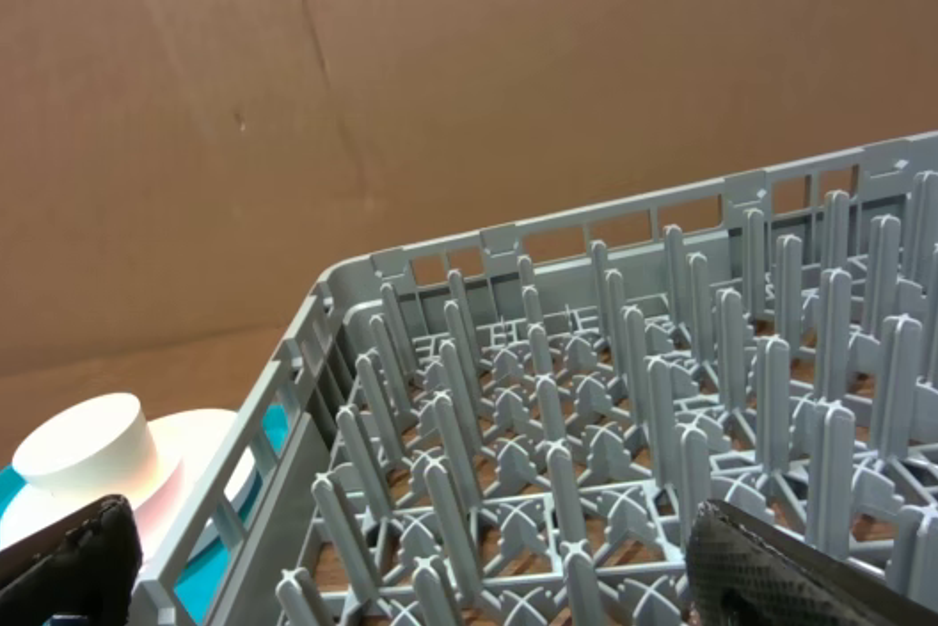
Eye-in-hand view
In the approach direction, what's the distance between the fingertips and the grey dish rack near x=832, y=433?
approximately 11.2 cm
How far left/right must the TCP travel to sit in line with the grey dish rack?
right by 16.3 cm
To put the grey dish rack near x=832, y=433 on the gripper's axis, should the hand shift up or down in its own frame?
down
